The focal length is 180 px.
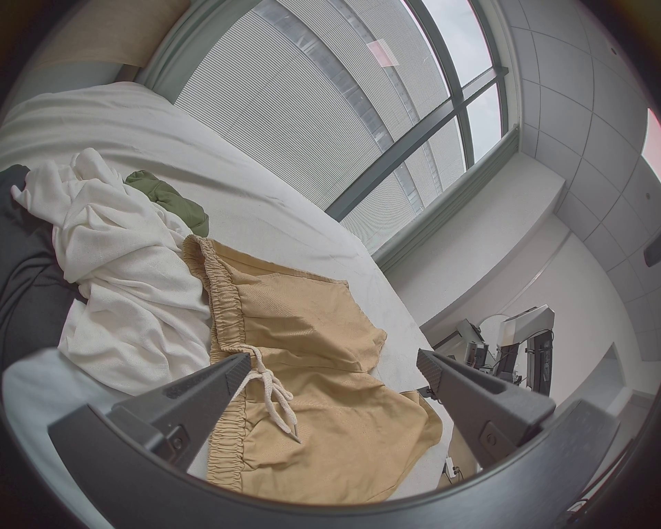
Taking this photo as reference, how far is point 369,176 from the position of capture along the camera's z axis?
1.336 meters

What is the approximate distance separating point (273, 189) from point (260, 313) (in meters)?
0.670

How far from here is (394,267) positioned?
2.182 meters

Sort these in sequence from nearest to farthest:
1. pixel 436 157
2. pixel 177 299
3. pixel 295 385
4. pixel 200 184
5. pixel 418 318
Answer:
pixel 177 299
pixel 295 385
pixel 200 184
pixel 436 157
pixel 418 318

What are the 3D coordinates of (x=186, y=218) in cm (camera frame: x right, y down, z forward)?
(-19.8, -6.4, 19.9)

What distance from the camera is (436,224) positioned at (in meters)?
1.872

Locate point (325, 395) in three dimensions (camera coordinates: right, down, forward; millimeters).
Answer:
(-6, 189, 224)

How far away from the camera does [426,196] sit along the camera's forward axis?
65.33 inches

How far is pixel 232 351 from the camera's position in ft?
0.478

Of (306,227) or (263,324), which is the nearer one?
(263,324)

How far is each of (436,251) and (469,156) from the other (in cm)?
118.1

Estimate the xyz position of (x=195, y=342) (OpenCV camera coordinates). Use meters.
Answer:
(-0.121, 0.070, 0.128)

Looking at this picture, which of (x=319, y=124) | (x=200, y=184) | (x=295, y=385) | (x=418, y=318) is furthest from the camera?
(x=418, y=318)

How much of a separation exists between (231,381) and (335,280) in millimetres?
481

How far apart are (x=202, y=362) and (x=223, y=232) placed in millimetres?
243

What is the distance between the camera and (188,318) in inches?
5.10

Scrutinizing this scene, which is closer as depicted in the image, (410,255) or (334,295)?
(334,295)

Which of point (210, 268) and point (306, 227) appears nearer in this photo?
point (210, 268)

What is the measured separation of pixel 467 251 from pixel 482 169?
0.971 m

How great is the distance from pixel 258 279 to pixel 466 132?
2.245 m

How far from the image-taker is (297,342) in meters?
0.205

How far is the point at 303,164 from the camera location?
1.117 meters

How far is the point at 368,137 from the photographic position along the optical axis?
1141mm
